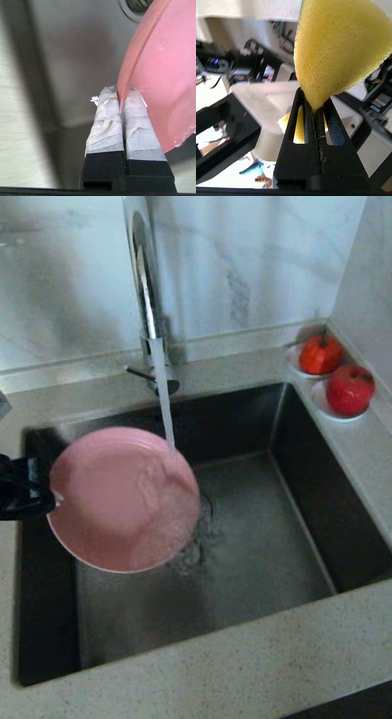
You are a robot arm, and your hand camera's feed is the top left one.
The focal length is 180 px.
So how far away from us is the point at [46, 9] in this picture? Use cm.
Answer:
Depth: 37.2 cm.
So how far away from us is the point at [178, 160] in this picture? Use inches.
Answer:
Roughly 11.3 in.
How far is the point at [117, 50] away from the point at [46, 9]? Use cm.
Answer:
I'd say 17.8 cm.
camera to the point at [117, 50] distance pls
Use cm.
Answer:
About 42.6 cm.
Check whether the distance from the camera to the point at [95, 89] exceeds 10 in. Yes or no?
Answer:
yes
